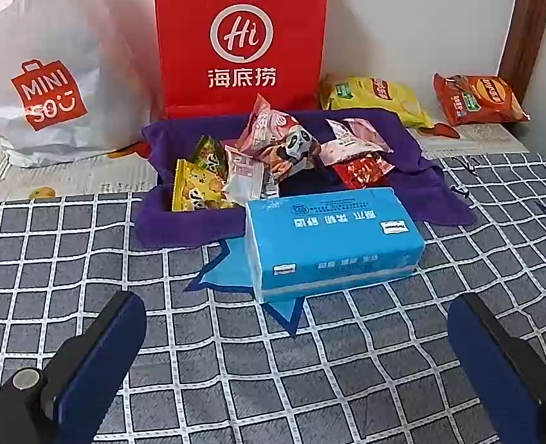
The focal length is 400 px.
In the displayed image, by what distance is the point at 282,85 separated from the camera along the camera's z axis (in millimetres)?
541

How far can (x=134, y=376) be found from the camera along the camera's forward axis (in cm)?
29.7

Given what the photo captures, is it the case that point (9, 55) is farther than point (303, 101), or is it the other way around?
point (303, 101)

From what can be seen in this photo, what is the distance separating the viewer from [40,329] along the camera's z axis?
0.319 meters

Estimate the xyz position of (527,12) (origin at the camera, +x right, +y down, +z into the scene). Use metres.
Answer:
(0.510, -0.412, 0.592)

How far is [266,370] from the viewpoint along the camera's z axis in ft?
1.017

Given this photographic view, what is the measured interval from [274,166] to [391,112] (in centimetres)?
27.4

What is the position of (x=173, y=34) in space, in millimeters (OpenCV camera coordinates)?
(-133, -242, 467)

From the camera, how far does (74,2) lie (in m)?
0.367

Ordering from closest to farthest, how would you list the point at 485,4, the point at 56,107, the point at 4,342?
the point at 4,342, the point at 56,107, the point at 485,4

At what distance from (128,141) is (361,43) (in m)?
0.424

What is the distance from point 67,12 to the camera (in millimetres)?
369

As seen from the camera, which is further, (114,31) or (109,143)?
(109,143)

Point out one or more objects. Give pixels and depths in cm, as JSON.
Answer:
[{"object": "snacks", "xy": [278, 152], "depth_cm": 38.8}, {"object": "blue tissue pack", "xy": [333, 242], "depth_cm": 34.4}]

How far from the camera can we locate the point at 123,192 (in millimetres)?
475

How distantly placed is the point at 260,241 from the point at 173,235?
107 millimetres

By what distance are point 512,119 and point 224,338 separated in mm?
674

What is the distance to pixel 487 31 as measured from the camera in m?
0.654
